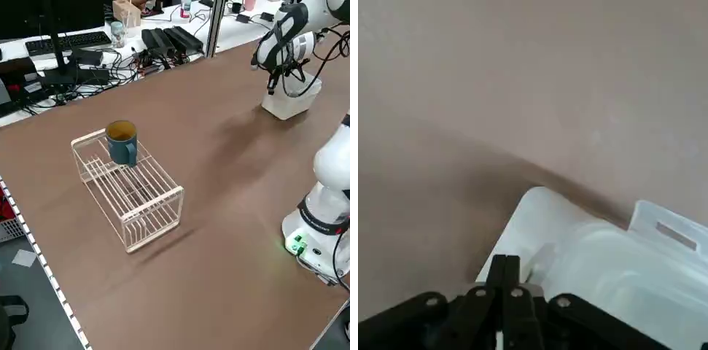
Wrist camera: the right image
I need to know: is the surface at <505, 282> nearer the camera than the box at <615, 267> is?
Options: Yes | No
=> Yes
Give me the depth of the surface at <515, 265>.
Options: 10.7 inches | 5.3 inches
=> 5.3 inches
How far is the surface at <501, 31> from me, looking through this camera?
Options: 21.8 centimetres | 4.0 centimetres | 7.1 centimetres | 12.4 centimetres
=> 21.8 centimetres
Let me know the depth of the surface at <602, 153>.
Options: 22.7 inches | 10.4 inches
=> 10.4 inches
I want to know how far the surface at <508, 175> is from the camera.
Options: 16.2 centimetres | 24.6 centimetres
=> 24.6 centimetres
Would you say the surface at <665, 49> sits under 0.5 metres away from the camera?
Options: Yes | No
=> Yes
